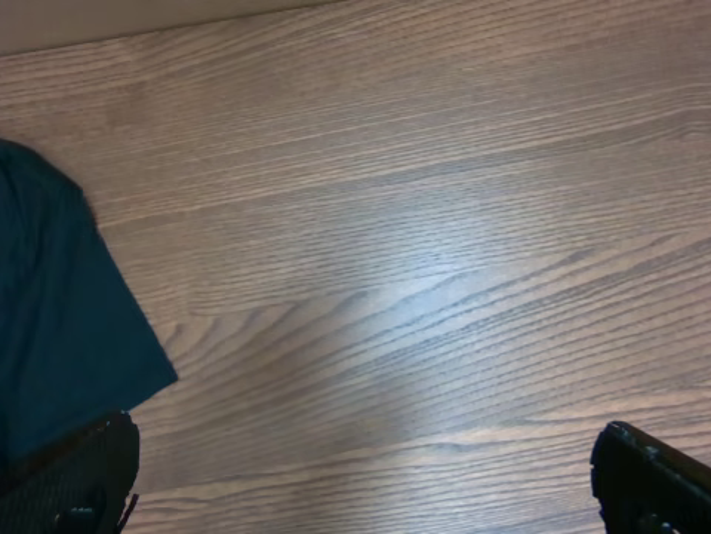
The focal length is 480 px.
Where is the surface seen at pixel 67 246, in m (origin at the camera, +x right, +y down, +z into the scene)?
(-0.228, -0.016, 0.385)

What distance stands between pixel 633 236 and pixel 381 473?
27.7 centimetres

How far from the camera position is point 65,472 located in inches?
2.92

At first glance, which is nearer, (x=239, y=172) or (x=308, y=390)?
(x=308, y=390)

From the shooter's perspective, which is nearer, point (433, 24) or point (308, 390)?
point (308, 390)

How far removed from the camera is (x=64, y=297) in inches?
14.99

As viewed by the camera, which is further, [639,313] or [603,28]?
[603,28]

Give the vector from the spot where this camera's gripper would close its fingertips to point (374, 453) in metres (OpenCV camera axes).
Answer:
(0.012, 0.107, 0.269)

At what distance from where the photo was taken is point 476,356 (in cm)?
37.4

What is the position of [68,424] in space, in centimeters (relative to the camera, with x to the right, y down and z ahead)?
(-21.7, 12.0, 36.7)

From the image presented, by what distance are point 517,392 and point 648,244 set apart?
0.163 metres

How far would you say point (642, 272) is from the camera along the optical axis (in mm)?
382

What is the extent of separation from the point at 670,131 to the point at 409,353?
292 mm

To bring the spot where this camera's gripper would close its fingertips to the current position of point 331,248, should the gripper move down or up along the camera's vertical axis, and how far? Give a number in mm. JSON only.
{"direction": "up", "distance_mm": 49}

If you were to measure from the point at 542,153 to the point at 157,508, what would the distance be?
0.412 meters

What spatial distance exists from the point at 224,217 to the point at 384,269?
13.7cm

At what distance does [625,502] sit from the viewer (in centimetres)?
8.3

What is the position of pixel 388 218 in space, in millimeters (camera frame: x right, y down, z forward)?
(27, -39, 392)

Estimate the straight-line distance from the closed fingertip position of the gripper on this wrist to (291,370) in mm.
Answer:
288

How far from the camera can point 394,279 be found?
0.384 meters

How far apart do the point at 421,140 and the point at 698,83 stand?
24.8 cm

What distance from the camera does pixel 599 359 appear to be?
1.220 ft

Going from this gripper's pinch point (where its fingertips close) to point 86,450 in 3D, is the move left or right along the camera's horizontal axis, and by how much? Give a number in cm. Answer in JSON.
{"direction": "left", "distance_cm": 4.6}

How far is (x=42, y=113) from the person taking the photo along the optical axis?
0.411 meters

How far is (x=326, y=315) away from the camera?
38.1 cm
